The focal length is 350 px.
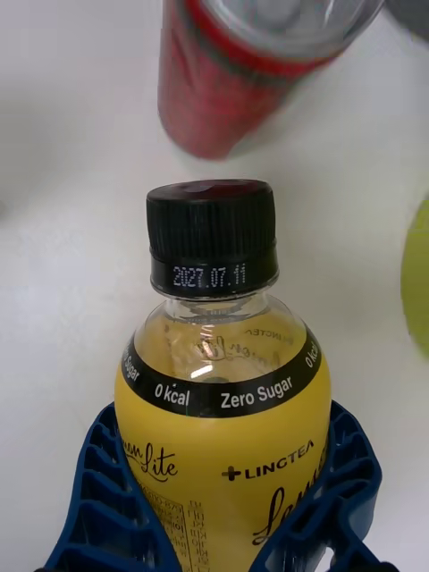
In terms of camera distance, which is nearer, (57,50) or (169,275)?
(169,275)

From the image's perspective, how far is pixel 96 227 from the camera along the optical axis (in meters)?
0.17

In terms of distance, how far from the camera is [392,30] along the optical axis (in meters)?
0.18

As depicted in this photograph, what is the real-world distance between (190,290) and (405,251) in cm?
16.1

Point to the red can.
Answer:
(241,72)

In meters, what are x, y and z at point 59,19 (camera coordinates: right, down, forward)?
(-0.067, -0.116, 0.150)

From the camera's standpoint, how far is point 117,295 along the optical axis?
0.567 feet

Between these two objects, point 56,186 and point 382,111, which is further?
point 382,111

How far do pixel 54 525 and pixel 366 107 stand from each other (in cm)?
27.6

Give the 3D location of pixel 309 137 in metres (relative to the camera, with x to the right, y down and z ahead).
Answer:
(0.050, -0.077, 0.180)

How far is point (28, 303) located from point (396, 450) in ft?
0.76

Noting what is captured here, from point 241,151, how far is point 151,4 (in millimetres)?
75

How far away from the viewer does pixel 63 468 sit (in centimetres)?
18.0

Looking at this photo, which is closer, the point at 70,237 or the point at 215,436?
the point at 215,436

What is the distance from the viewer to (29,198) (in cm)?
15.9

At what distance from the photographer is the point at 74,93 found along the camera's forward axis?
0.16 meters

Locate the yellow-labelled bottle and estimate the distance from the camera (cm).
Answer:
(223, 429), 8.8 cm

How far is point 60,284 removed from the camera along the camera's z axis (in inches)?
6.57

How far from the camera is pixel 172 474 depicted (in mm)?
92
